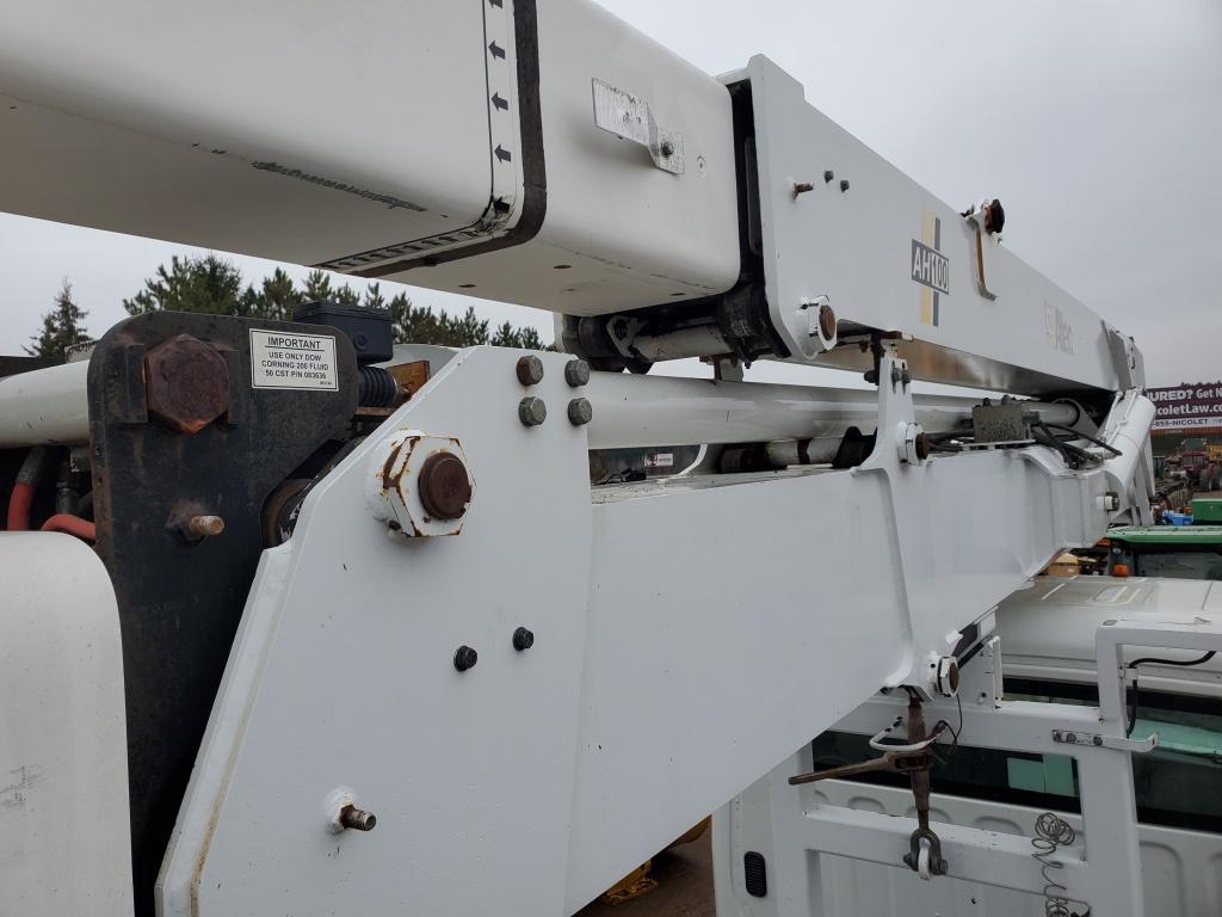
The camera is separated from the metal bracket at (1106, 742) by 3.10 metres.
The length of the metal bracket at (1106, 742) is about 0.26 metres.
